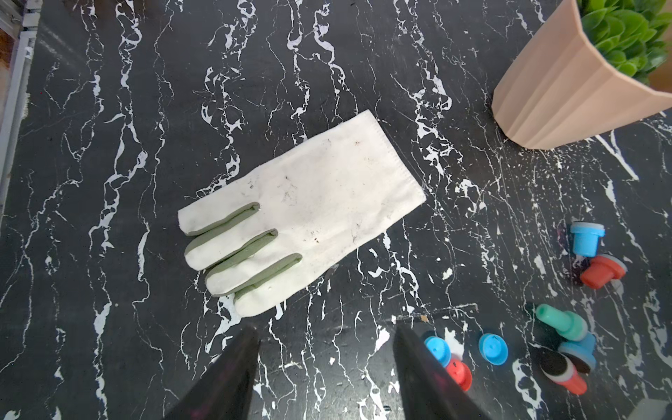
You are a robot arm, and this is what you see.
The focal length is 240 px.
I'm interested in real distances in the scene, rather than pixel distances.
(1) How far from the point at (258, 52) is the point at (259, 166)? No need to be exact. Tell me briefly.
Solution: Approximately 16 cm.
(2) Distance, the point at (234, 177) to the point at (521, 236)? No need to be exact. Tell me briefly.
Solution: That's roughly 34 cm.
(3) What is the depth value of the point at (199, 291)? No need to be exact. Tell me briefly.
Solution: 24 cm or so.
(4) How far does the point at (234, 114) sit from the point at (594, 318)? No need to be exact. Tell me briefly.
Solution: Just about 47 cm.
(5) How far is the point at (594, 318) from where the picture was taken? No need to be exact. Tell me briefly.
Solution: Depth: 26 cm.
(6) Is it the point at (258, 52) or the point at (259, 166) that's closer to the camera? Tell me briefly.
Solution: The point at (259, 166) is closer.
